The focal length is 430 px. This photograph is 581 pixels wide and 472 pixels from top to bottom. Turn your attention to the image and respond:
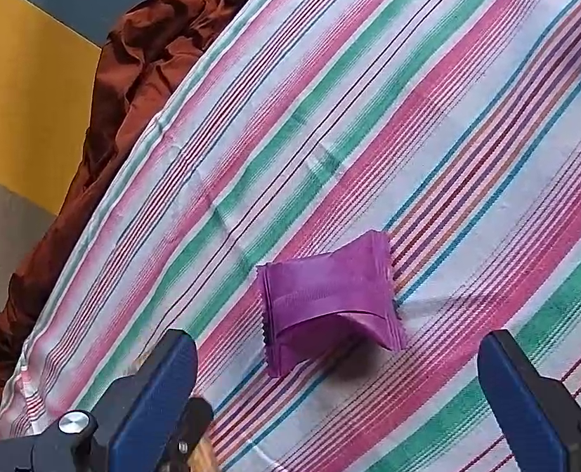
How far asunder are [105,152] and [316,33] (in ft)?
1.143

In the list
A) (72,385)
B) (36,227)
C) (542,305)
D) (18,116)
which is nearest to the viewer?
(542,305)

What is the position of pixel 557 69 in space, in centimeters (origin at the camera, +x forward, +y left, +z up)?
(15.5, -11.8, 7.4)

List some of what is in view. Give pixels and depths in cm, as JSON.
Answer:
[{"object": "purple sachet", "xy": [329, 304], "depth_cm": 16.6}]

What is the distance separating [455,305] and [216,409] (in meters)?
0.146

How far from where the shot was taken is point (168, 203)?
31.7 centimetres

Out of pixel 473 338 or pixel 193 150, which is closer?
pixel 473 338

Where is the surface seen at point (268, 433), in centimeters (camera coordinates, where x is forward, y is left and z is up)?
(20.3, 1.3, -10.0)

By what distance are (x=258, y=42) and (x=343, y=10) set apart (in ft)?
0.254

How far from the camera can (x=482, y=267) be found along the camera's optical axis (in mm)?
159

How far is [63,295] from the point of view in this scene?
40.3cm

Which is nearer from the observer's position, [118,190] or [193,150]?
[193,150]

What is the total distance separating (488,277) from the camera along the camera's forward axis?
0.156 metres

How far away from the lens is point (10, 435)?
1.463ft

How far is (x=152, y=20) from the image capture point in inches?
18.82

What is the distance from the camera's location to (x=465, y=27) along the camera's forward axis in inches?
7.68

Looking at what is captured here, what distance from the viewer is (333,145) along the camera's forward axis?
230 mm

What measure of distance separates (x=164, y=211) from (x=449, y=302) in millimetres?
225
